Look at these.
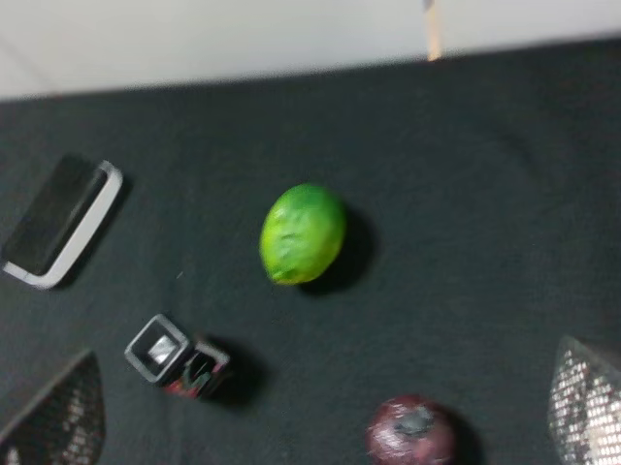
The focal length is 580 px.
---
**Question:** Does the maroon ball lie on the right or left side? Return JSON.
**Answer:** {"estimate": "right"}

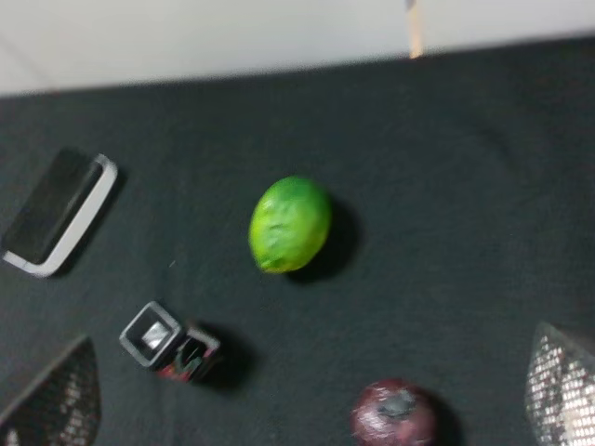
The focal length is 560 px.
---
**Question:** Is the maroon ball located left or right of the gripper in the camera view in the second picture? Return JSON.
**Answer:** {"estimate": "right"}

